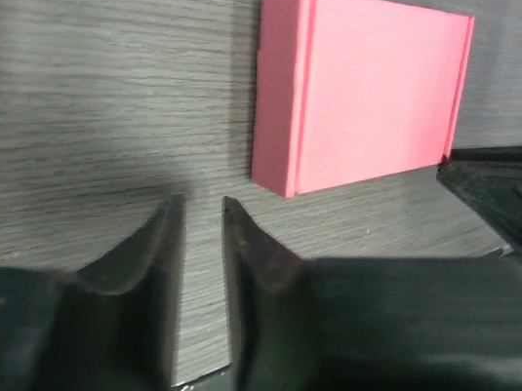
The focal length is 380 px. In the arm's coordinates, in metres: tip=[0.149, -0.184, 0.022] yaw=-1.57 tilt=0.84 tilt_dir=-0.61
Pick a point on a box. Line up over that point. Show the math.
Box: pixel (360, 73)
Spot straight below the gripper: (184, 196)
Gap right in the picture ~ 0.071 m
Gap up in the picture ~ 0.051 m
Picture right, in the arm's axes = (cos(yaw), sin(yaw)) = (cos(-1.57), sin(-1.57)) = (0.001, -1.000)
Picture up, in the arm's axes = (-sin(yaw), cos(yaw)) = (1.000, 0.001)
Move = gap right * picture right + gap up * picture up = 0.071 * (0.001, -1.000) + 0.051 * (1.000, 0.001) = (0.051, -0.071) m
New position = tip + move = (0.149, -0.184) + (0.051, -0.071) = (0.200, -0.255) m
Length of the move = sqrt(0.051**2 + (-0.071)**2) = 0.087 m
Lined up before the move (within 0.02 m)? 0.087 >= 0.02, so no
